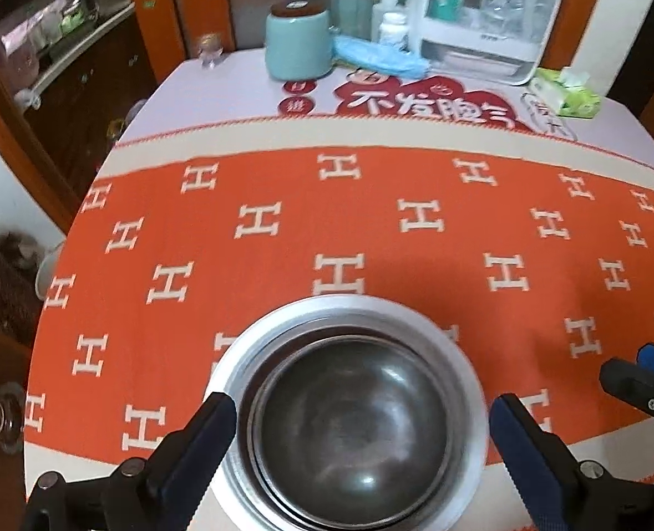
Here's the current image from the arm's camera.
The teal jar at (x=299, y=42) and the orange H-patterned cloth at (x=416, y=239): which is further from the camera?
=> the teal jar
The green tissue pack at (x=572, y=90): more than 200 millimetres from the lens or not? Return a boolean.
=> true
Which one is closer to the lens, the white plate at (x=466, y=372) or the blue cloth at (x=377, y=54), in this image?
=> the white plate
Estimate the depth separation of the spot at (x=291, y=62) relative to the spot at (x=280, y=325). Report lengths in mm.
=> about 210 millimetres
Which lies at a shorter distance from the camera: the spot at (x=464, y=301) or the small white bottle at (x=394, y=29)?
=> the spot at (x=464, y=301)
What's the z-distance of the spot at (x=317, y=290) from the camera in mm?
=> about 317 millimetres
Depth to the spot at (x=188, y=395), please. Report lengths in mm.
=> about 267 millimetres
